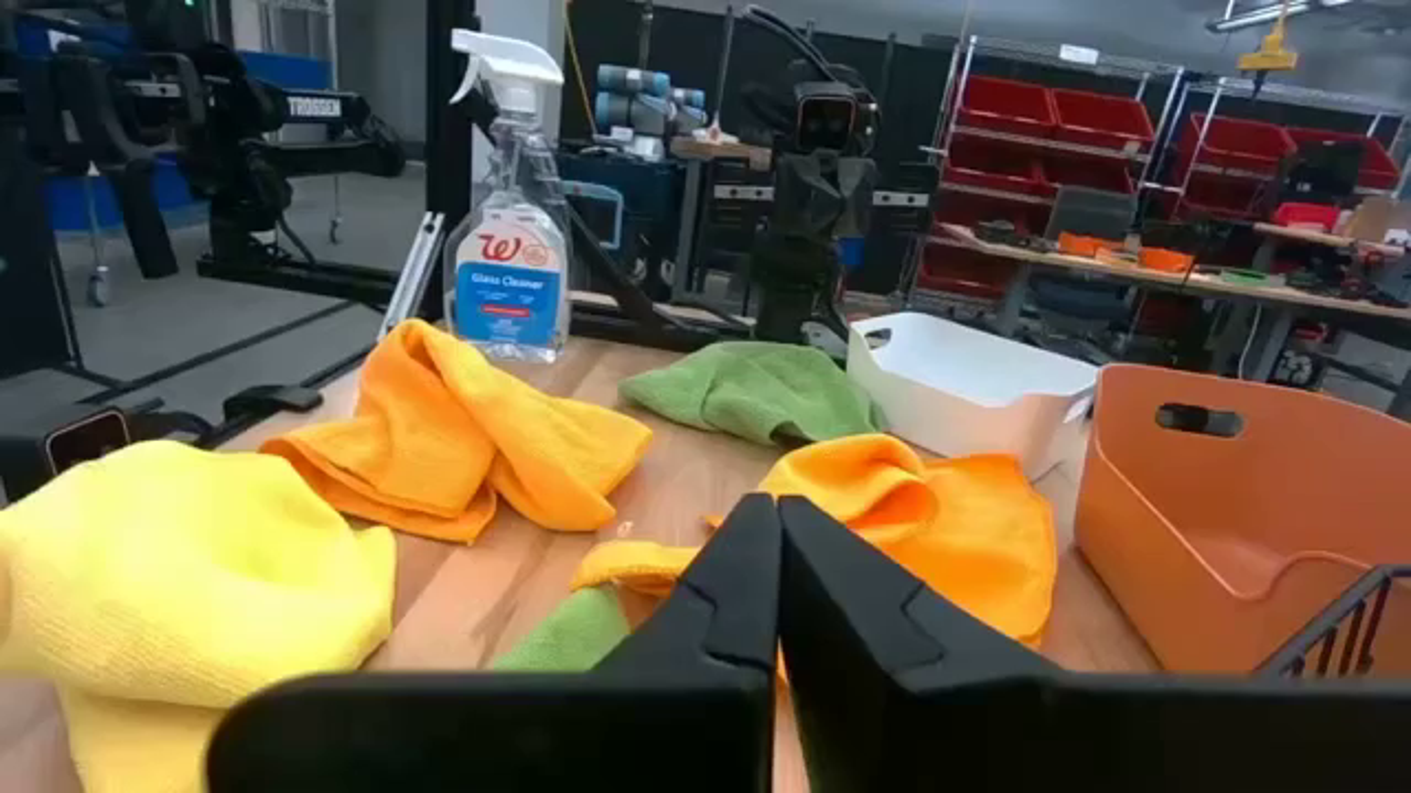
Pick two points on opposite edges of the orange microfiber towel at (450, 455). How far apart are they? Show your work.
Real size ~ 10.2 cm
Edge pixels: (415, 532), (492, 366)
Apparent size = sqrt((492 - 415)**2 + (532 - 366)**2) = 183 px
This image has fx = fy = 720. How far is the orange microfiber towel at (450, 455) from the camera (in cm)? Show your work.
Depth = focal length * real size / apparent size = 720 * 10.2 / 183 = 40.1 cm
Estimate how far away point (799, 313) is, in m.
0.728
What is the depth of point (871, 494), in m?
0.388
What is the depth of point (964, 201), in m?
3.822
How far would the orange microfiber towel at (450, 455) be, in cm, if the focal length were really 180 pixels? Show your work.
Depth = focal length * real size / apparent size = 180 * 10.2 / 183 = 10.0 cm
